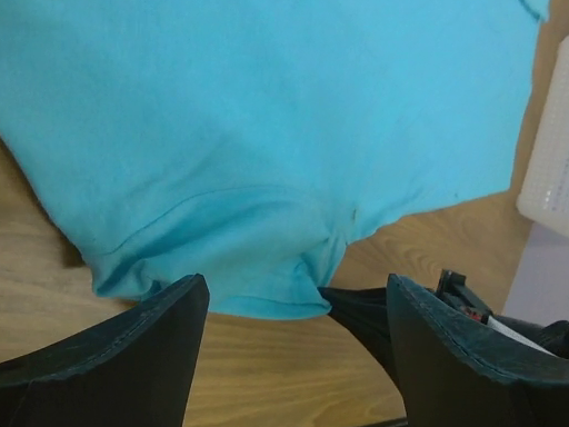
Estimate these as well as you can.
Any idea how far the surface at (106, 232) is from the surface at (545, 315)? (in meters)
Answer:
0.839
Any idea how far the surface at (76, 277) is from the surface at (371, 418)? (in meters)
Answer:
0.381
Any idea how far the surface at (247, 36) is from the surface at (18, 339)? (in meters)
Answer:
0.170
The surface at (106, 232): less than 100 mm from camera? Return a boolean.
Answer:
False
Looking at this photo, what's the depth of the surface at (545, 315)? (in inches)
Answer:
30.6
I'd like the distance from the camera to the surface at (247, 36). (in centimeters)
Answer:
22.0
